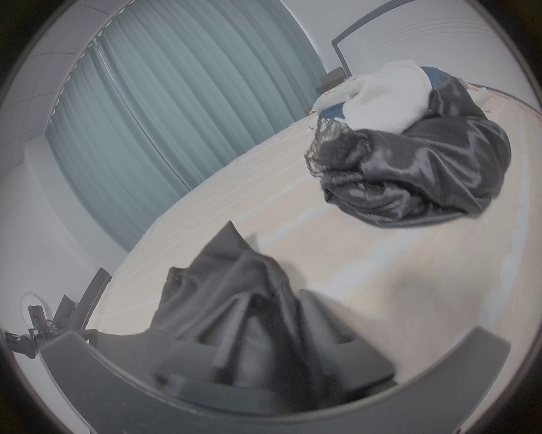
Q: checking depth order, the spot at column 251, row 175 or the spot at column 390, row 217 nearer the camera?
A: spot at column 390, row 217
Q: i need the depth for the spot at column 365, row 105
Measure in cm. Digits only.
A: 11.2
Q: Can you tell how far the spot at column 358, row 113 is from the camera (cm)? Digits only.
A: 11.6
